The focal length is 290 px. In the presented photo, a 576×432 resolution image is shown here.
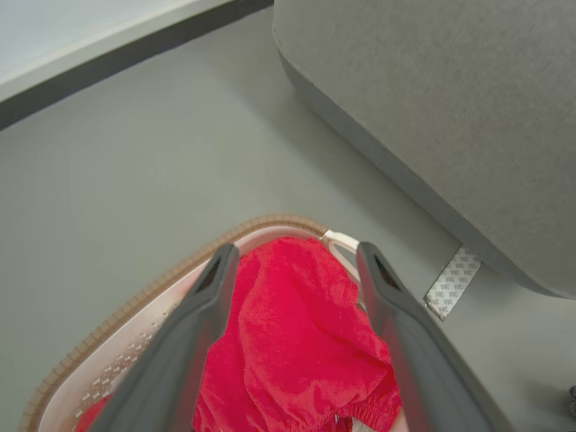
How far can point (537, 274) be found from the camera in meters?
0.327

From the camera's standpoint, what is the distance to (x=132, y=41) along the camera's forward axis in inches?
19.66

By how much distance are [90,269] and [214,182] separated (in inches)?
8.17

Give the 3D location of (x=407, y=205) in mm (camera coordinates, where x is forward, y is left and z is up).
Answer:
(477, -197, 17)

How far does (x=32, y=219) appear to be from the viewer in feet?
1.310

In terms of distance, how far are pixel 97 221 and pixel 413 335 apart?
0.454 meters

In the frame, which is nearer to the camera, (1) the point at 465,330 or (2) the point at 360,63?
(2) the point at 360,63

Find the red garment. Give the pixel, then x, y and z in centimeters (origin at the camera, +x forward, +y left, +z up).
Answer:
(291, 342), at (24.4, -0.4, -10.8)

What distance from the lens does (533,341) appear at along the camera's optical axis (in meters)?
0.406

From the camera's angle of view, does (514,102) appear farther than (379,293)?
Yes

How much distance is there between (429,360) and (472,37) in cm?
29.1

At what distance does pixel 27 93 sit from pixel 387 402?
625 mm

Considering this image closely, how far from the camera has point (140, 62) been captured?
540 millimetres

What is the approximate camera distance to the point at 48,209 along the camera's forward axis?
16.08 inches

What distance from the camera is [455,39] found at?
0.257 m

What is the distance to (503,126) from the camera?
265mm

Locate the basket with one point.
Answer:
[146, 294]

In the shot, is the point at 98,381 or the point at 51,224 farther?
the point at 51,224

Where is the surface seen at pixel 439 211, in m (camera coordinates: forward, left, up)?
(0.390, -0.204, 0.006)
